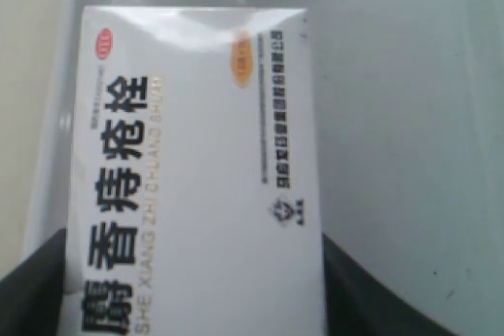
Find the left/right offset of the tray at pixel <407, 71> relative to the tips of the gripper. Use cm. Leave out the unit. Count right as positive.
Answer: 8.9
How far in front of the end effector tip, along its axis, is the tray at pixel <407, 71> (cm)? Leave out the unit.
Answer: 9.8
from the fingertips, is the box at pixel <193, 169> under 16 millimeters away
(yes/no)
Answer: No
